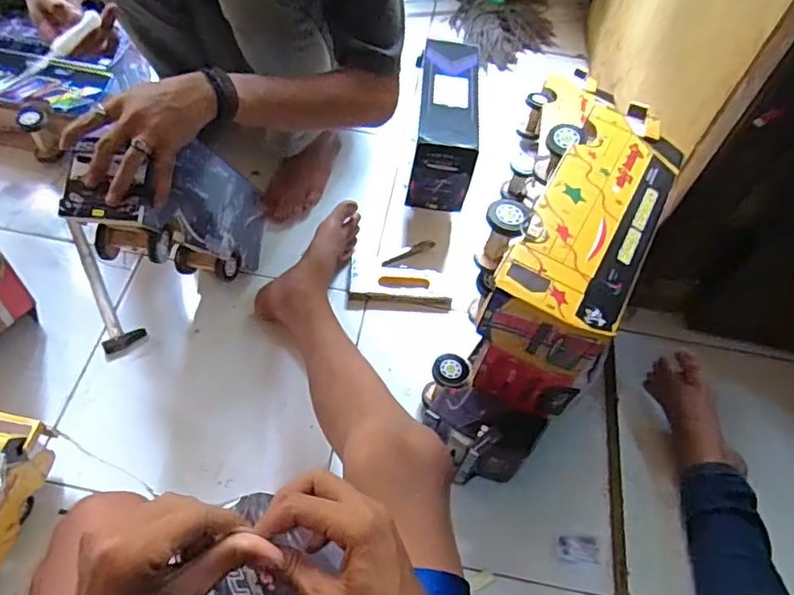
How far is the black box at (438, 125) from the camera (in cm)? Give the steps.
Edge pixels: (454, 42), (439, 211)
Real span ≈ 31.2 cm
Apparent span = √((454 - 439)² + (211 - 42)²) = 170 px
Focal length ≈ 590 px
Distance = focal length × real span / apparent span = 590 × 31.2 / 170 = 108.3 cm
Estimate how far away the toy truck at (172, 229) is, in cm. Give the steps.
Edge pixels: (63, 189), (265, 223)
Real span ≈ 28.9 cm
Apparent span = √((265 - 63)² + (223 - 189)²) = 205 px
Distance = focal length × real span / apparent span = 590 × 28.9 / 205 = 83.2 cm
